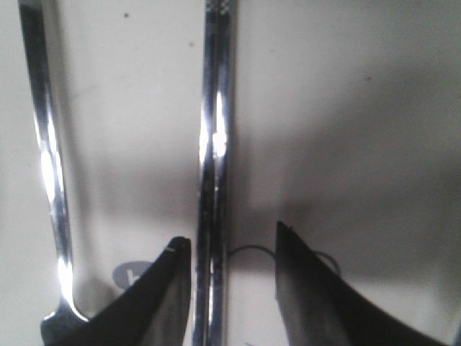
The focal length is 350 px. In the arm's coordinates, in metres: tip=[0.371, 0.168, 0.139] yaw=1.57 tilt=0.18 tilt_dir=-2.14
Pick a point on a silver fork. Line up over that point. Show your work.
Silver fork: pixel (66, 318)
Spot straight below the gripper: (243, 238)
Offset right in the picture ≈ -0.065 m
Offset up in the picture ≈ -0.027 m
Picture right, in the arm's axes = (cos(yaw), sin(yaw)) = (cos(1.57), sin(1.57)) = (0.001, 1.000)
Picture up, in the arm's axes = (-sin(yaw), cos(yaw)) = (-1.000, 0.001)
Move = offset right × picture right + offset up × picture up = -0.065 × (0.001, 1.000) + (-0.027) × (-1.000, 0.001) = (0.027, -0.065) m
Goal = tip + move = (0.371, 0.168) + (0.027, -0.065) = (0.398, 0.103) m
Distance to move = √(0.027² + (-0.065)²) = 0.070 m
Already lined up (within 0.02 m)? 0.070 ≥ 0.02, so no
